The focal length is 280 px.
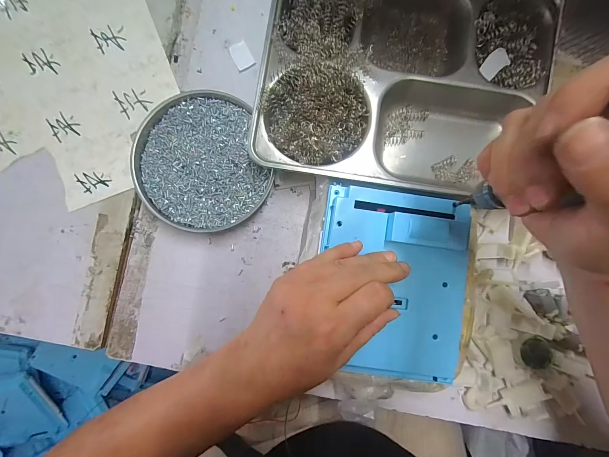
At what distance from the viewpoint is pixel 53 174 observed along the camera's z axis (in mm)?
291

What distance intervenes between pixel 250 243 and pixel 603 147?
260 millimetres

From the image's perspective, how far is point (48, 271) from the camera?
0.285 meters

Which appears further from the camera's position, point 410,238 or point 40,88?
point 40,88

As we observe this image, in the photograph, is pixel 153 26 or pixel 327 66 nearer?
pixel 327 66

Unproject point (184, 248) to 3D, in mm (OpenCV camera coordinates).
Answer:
(-123, 21, 293)

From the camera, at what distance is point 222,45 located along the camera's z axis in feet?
1.014

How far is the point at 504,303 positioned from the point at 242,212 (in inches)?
11.16

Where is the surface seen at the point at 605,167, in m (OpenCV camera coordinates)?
(0.100, -0.020, 0.094)

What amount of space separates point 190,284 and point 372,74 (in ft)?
0.896

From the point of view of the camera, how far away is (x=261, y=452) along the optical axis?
0.331 m

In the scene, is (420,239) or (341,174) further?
(341,174)

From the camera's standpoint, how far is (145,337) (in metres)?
0.290

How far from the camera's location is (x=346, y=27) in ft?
0.893

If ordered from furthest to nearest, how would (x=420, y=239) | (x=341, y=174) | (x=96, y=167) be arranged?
(x=96, y=167), (x=341, y=174), (x=420, y=239)

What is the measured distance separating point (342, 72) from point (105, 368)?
2.203 feet

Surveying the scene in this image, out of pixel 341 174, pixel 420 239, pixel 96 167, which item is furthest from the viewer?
pixel 96 167

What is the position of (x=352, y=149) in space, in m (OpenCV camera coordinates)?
(0.046, -0.074, 0.268)

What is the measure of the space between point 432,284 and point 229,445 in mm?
319

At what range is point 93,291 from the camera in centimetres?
28.4

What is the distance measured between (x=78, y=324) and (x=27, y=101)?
0.238 m

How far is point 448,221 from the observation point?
0.748ft

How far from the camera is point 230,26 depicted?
30.9cm
